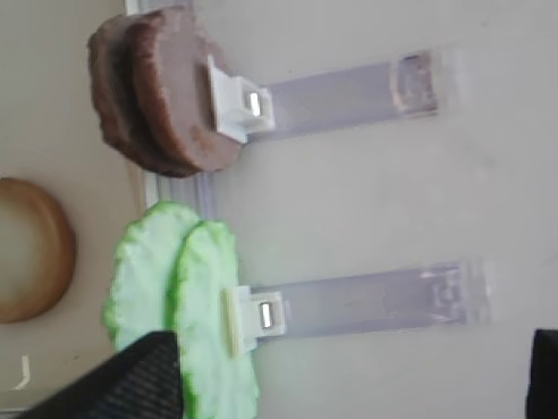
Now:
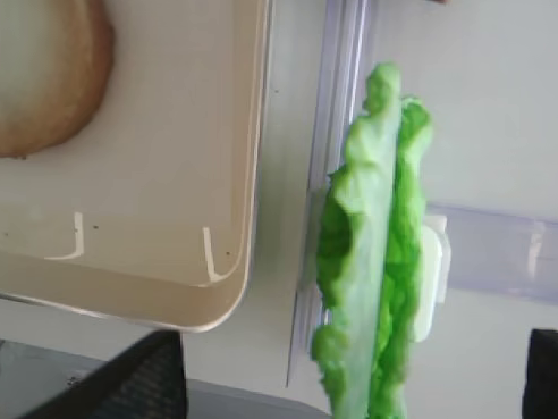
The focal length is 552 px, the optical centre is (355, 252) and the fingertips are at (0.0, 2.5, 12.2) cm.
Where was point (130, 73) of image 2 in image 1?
[87, 256]
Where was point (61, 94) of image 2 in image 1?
[45, 275]
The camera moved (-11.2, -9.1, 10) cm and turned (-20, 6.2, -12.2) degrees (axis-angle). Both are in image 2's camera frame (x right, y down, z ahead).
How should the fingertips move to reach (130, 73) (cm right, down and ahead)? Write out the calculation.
Same point in image 1: (87, 256)
Lens distortion: small
Corrected for the turn = (87, 256) rotated by (20, -6.2, 12.2) degrees = (10, -25)
Shift in x = 10 - 130 = -120 px
Pixels from centre = 10 - 355 = -345 px
Depth = (focal length * move right - pixels from centre * move ahead) / shift = (552 * (-11.2) - (-345) * 10) / (-120) = (-6182.4 - (-3450)) / (-120) = -2732.4 / (-120) = 22.8 cm
Right of the camera = (x - centre x) * depth / focal length = (130 - 355) * 22.8 / 552 = -9.3 cm
Down from the camera = (y - centre y) * depth / focal length = (73 - 252) * 22.8 / 552 = -7.4 cm
From the fingertips = (right, down, depth) - fingertips = (-9.3, -7.4, 22.8) - (0.0, 2.5, 12.2) = (-9.3, -9.9, 10.6) cm
Between the fingers? no
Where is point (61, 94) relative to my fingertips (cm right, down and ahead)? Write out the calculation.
Same point in image 1: (45, 275)
Lens distortion: small
Corrected for the turn = (45, 275) rotated by (20, -6.2, 12.2) degrees = (-41, -13)
Shift in y = -13 - 94 = -107 px
Pixels from centre = -13 - 252 = -265 px
Depth = (focal length * move down - pixels from centre * move ahead) / shift = (552 * (-9.1) - (-265) * 10) / (-107) = (-5023.2 - (-2650)) / (-107) = -2373.2 / (-107) = 22.2 cm
Right of the camera ~ -11.7 cm
Down from the camera ~ -6.2 cm
From the fingertips = (right, down, depth) - fingertips = (-11.7, -6.2, 22.2) - (0.0, 2.5, 12.2) = (-11.7, -8.7, 10.0) cm
Between the fingers? no
